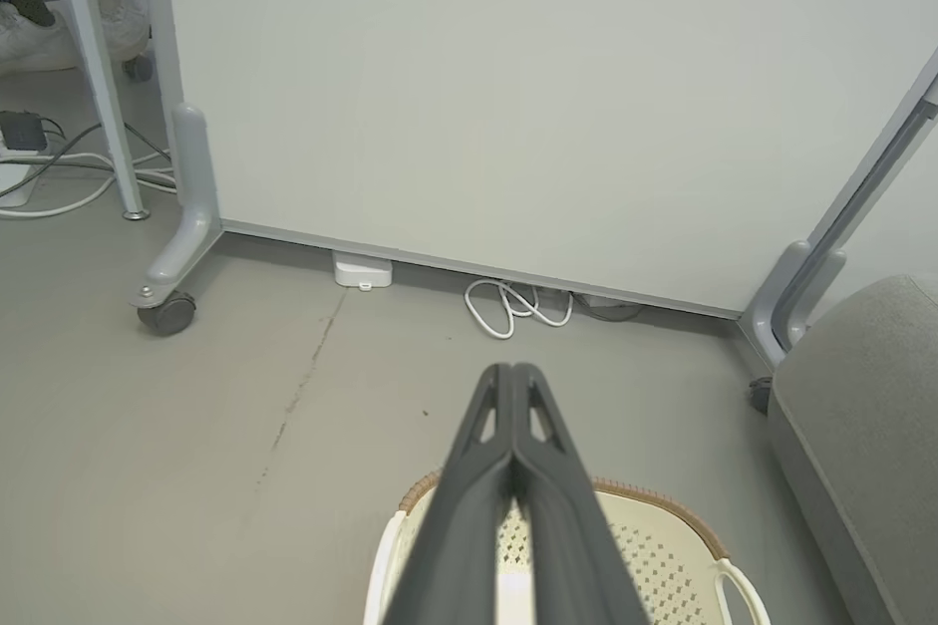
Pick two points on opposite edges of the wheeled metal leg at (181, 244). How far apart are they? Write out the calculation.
True size ≈ 28.4 cm
Endpoints: (162, 333), (206, 131)
Size in pixels = sqrt((206 - 162)^2 + (333 - 131)^2) = 207 px
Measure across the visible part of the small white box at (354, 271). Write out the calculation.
True size ≈ 9.1 cm
Endpoints: (334, 268), (391, 277)
Size in pixels = sqrt((391 - 334)^2 + (277 - 268)^2) = 58 px
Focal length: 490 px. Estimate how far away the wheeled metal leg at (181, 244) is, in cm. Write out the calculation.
Distance = focal length * true size / size in pixels = 490 * 28.4 / 207 = 67.2 cm
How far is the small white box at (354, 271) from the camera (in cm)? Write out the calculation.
Distance = focal length * true size / size in pixels = 490 * 9.1 / 58 = 76.9 cm
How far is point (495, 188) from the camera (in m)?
0.726
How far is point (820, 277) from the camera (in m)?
0.860
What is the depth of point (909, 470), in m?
0.467
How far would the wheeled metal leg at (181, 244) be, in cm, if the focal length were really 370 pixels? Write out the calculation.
Distance = focal length * true size / size in pixels = 370 * 28.4 / 207 = 50.8 cm
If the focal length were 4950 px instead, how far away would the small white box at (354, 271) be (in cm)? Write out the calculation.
Distance = focal length * true size / size in pixels = 4950 * 9.1 / 58 = 776.6 cm
